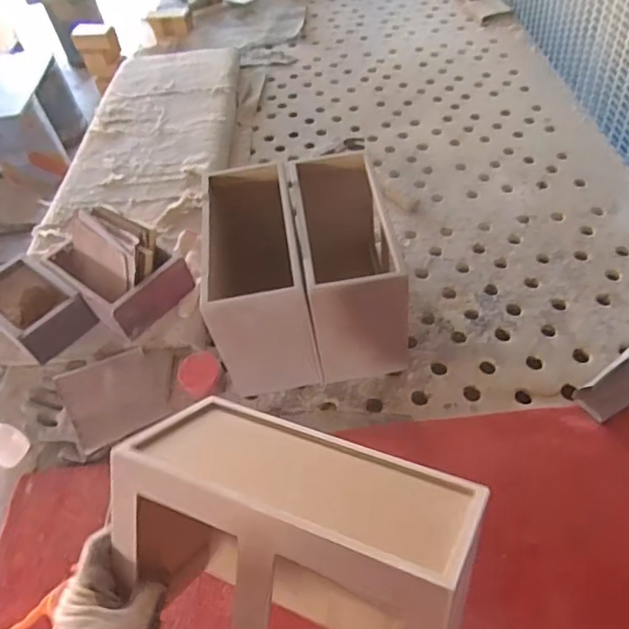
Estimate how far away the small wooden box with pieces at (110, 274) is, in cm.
82.0
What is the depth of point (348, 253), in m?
0.727
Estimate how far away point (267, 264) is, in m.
0.716
